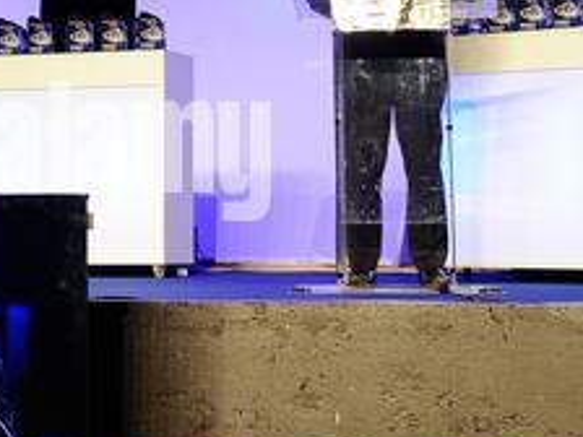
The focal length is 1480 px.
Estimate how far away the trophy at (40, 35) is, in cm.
687.9
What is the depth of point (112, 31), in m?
6.789
